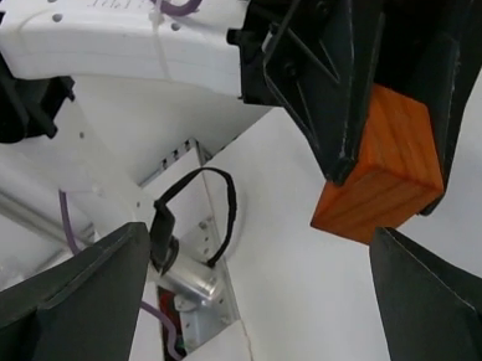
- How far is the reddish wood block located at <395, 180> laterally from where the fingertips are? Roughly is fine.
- It's 5 cm to the right.
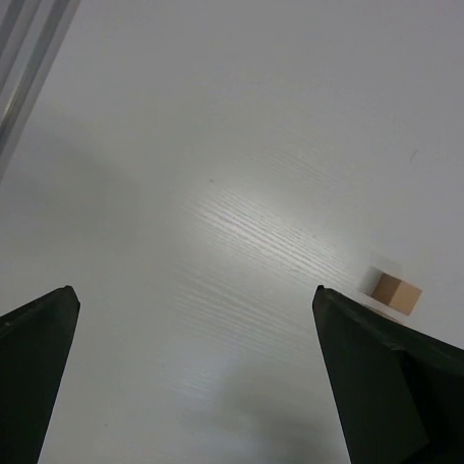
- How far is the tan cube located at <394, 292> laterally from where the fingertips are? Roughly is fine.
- It's 19 cm to the right.
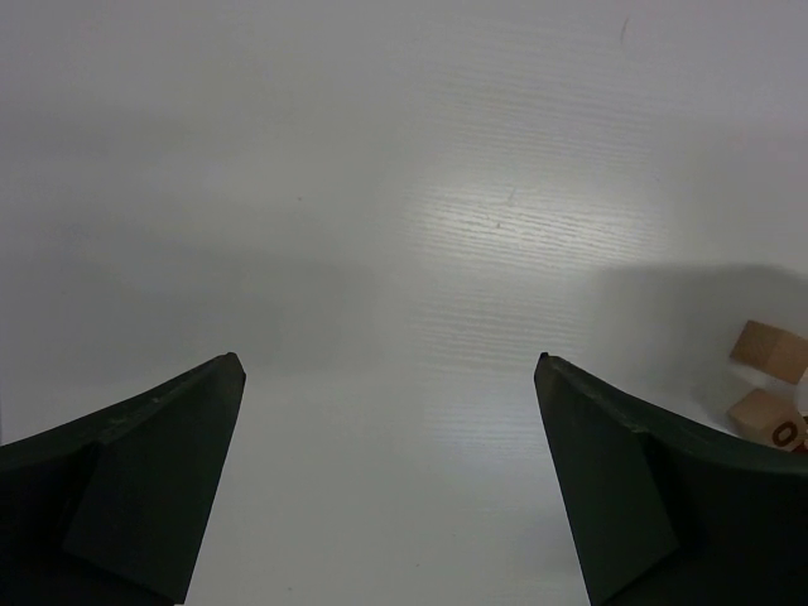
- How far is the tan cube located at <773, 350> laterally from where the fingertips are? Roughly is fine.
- It's 24 cm to the right.
